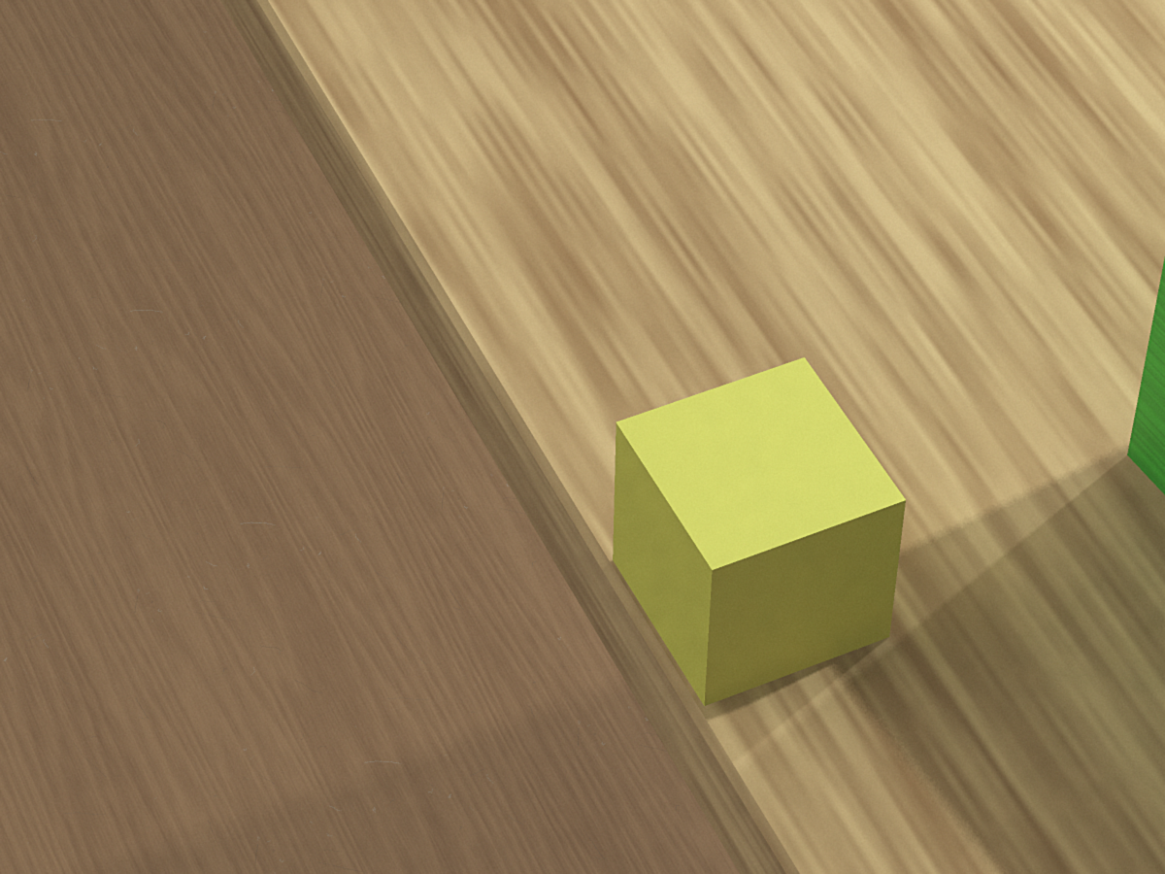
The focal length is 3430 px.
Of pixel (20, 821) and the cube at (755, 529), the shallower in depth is the cube at (755, 529).
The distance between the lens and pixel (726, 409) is 771 millimetres.
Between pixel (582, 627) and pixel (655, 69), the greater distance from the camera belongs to pixel (582, 627).
